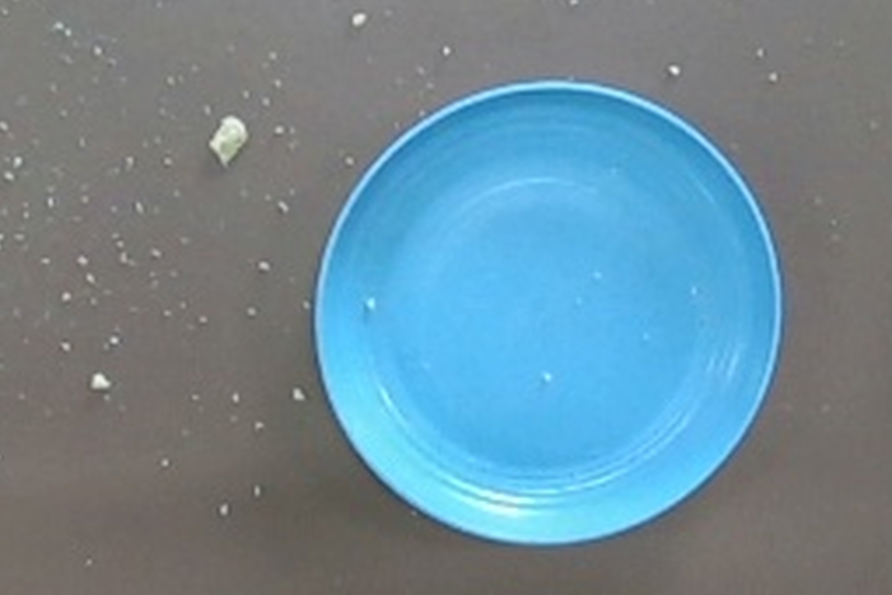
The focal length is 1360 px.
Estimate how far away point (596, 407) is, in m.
0.601
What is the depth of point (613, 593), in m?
0.623
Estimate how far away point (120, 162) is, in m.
0.591
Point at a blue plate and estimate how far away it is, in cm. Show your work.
Position in the image: (547, 274)
Endpoints: (316, 313), (781, 313)
Size in the image = 781 - 316 = 465 px
True size ~ 19.8 cm
Depth = focal length * true size / size in the image = 1360 * 19.8 / 465 = 57.9 cm
